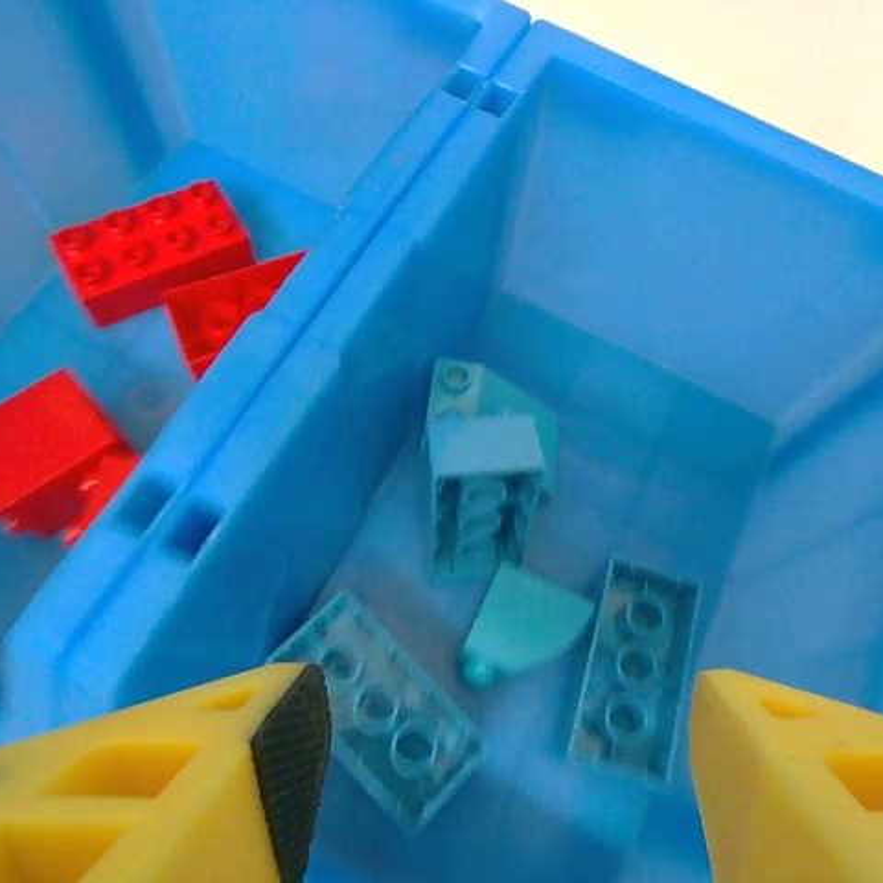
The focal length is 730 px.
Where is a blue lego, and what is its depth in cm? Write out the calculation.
Location: (403, 740)
Edge pixels: (301, 630), (453, 793)
Span in the image = sqrt((453 - 301)^2 + (793 - 630)^2) = 223 px
True span ≈ 6.4 cm
Depth = focal length * true span / span in the image = 730 * 6.4 / 223 = 21.0 cm
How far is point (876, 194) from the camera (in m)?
0.20
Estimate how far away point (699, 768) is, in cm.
9.1
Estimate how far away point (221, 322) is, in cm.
25.4
